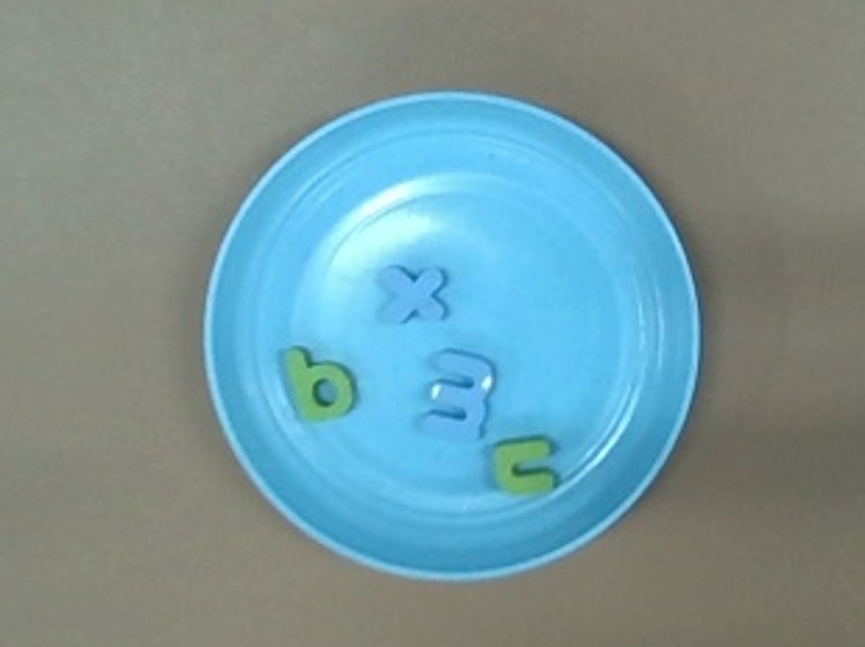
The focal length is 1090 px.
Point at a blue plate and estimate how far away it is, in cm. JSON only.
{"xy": [453, 330], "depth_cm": 46.0}
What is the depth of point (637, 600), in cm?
48.7
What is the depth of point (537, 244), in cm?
45.5
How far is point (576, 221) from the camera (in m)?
0.45
